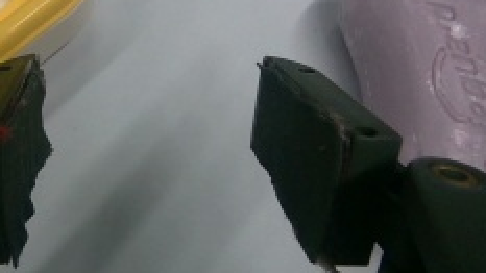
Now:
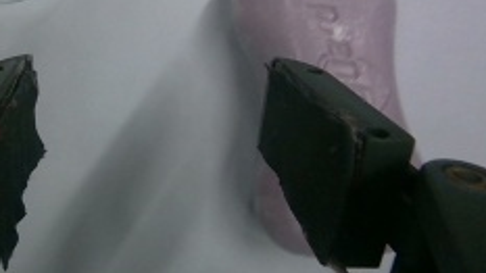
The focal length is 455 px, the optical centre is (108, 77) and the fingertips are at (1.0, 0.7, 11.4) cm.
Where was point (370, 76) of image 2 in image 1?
out of view
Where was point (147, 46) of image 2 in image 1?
[246, 39]
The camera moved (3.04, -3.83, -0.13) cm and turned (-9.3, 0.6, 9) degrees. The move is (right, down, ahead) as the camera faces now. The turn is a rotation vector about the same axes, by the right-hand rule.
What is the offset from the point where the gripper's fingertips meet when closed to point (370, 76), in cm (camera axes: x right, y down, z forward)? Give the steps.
Match in image 1: out of view, so can't triangulate
Depth by eye ≈ 12.8 cm
Right of the camera = (x − centre x) × depth ÷ focal length = (370 − 108) × 12.8 ÷ 455 = 7.4 cm
Down from the camera = (y − centre y) × depth ÷ focal length = (76 − 77) × 12.8 ÷ 455 = 0.0 cm
Offset = (right, down, depth) − fingertips = (7.4, 0.0, 12.8) − (1.0, 0.7, 11.4) = (6.4, -0.7, 1.4) cm
Between the fingers? no
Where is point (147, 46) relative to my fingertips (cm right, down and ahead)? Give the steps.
Match in image 1: (246, 39)
Lens distortion: small
With the camera's turn undone = (246, 39) rotated by (9.3, -0.6, -9) degrees = (231, -58)
Parallax in y = -58 − 46 = -104 px
Pixels from centre = -58 − 77 = -135 px
Depth = (focal length × move down − pixels from centre × move ahead) ÷ parallax = (455 × (-3.83) − (-135) × (-0.13)) ÷ (-104) = (-1742.65 − 17.55) ÷ (-104) = -1760.2 ÷ (-104) = 16.9 cm
Right of the camera = (x − centre x) × depth ÷ focal length = (147 − 108) × 16.9 ÷ 455 = 1.4 cm
Down from the camera = (y − centre y) × depth ÷ focal length = (46 − 77) × 16.9 ÷ 455 = -1.2 cm
Offset = (right, down, depth) − fingertips = (1.4, -1.2, 16.9) − (1.0, 0.7, 11.4) = (0.4, -1.9, 5.5) cm
Between the fingers? no
